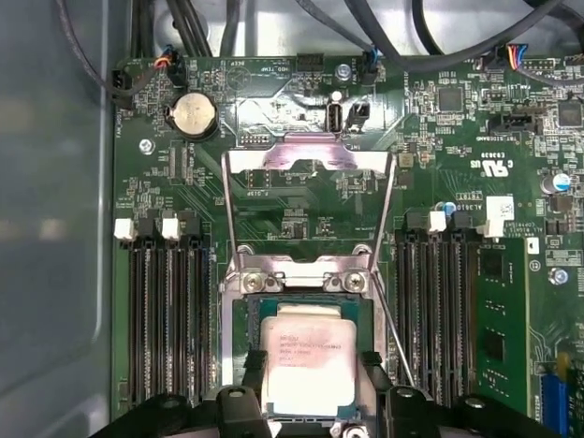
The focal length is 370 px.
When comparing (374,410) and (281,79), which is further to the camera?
(281,79)

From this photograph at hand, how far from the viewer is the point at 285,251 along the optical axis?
0.175 m

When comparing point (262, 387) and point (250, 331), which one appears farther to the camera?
point (250, 331)

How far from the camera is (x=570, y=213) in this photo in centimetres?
17.5

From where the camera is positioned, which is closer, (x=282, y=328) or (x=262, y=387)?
(x=262, y=387)

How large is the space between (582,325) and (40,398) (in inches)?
9.05

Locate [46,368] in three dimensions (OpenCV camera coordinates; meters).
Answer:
(-0.088, 0.054, 0.131)

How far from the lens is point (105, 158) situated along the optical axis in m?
0.172

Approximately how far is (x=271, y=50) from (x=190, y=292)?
12.9 cm

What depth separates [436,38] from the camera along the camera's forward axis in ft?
0.633

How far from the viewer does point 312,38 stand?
193 mm

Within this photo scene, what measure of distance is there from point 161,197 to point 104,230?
0.030 m

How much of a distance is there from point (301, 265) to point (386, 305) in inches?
1.59

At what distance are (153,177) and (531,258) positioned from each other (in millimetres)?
183

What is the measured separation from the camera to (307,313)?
16.5 cm

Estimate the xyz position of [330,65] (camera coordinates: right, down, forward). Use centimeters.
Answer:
(1.9, -7.4, 18.0)

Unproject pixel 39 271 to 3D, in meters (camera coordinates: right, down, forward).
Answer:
(-0.088, 0.018, 0.127)

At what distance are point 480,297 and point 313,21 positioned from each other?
0.159 m

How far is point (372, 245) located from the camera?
159 mm

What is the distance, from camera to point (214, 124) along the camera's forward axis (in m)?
0.175

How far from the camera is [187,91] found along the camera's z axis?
179mm
